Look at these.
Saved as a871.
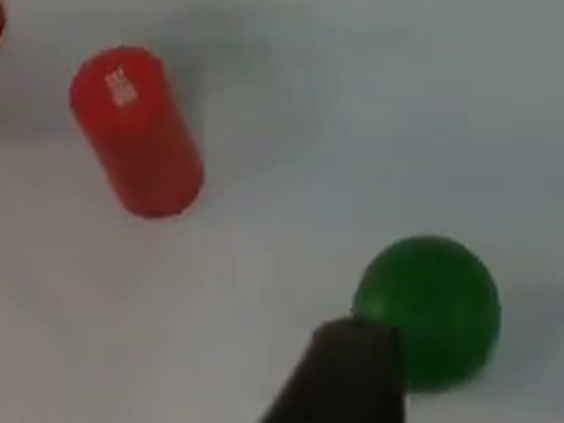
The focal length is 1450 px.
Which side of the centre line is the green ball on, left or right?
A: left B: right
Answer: B: right
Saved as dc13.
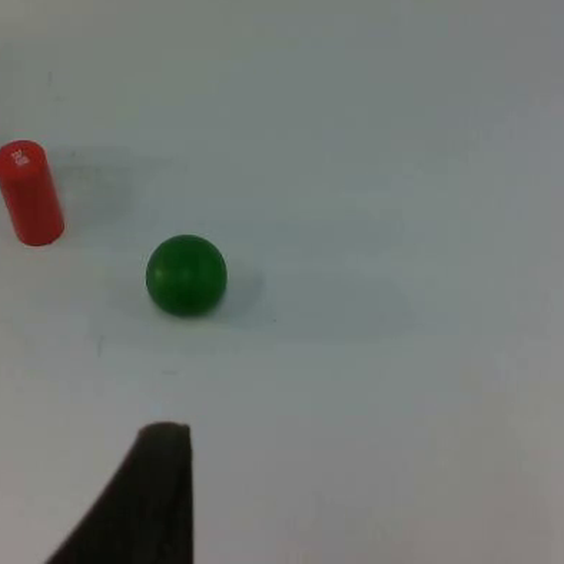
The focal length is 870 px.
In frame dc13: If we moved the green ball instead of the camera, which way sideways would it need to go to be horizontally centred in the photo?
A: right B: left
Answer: A: right
